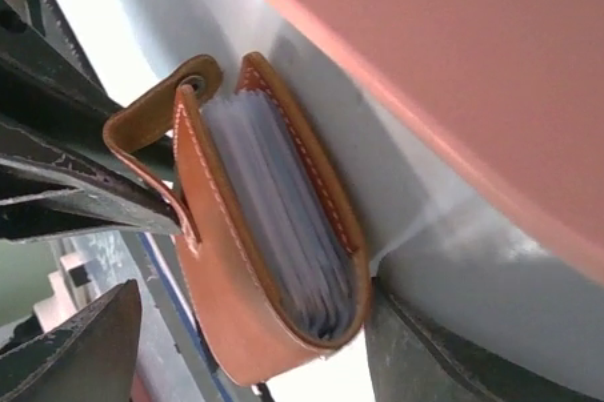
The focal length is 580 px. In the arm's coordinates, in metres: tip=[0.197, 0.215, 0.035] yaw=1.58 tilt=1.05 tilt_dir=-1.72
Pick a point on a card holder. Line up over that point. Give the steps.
Card holder: pixel (271, 249)
Spot straight below the gripper: (252, 294)
Gap right in the picture: about 0.008 m
Gap up in the picture: about 0.023 m
Picture right, in the arm's axes = (cos(yaw), sin(yaw)) = (cos(1.58), sin(1.58)) = (-0.009, 1.000)
Picture up, in the arm's axes = (-sin(yaw), cos(yaw)) = (-1.000, -0.009)
Move = gap right * picture right + gap up * picture up = 0.008 * (-0.009, 1.000) + 0.023 * (-1.000, -0.009) = (-0.023, 0.008) m
New position = tip + move = (0.197, 0.215) + (-0.023, 0.008) = (0.174, 0.223) m
Distance to move = sqrt((-0.023)^2 + 0.008^2) = 0.024 m
Already lined up (within 0.02 m)? 0.024 >= 0.02, so no
